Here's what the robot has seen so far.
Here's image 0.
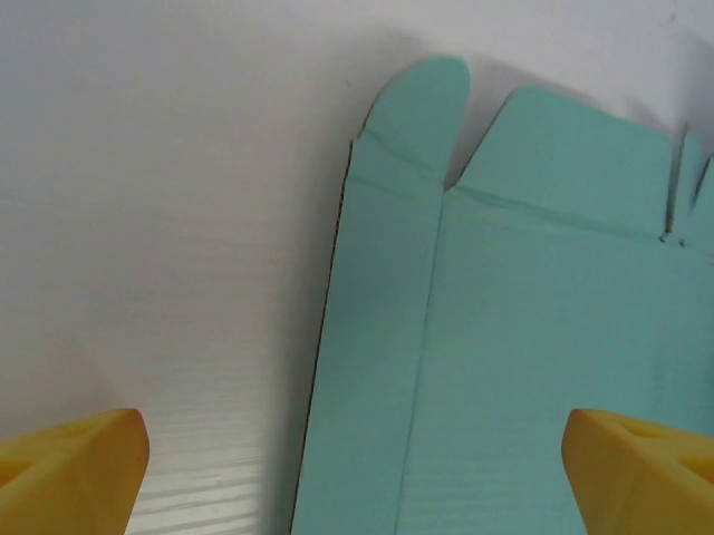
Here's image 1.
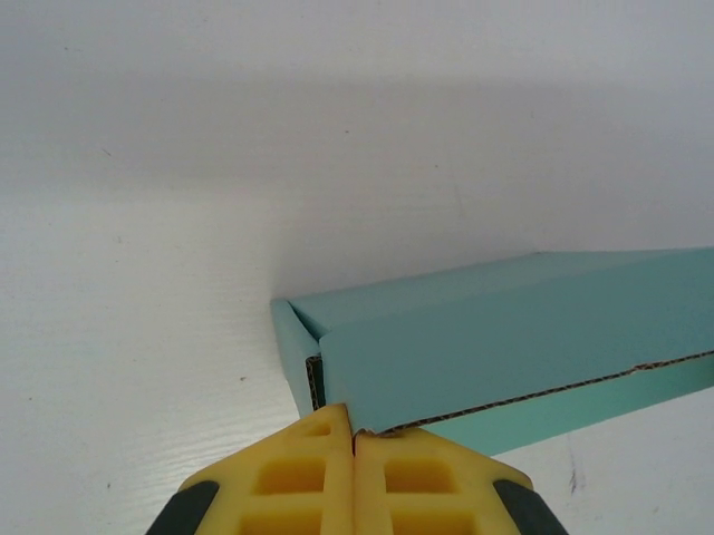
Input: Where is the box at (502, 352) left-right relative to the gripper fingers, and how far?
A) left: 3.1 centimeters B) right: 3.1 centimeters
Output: B
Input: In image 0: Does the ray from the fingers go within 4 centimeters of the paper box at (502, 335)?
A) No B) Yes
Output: A
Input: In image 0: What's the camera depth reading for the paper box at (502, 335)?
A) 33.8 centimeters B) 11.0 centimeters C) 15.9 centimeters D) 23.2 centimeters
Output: C
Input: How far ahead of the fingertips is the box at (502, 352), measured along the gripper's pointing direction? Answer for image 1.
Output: 1.1 centimeters
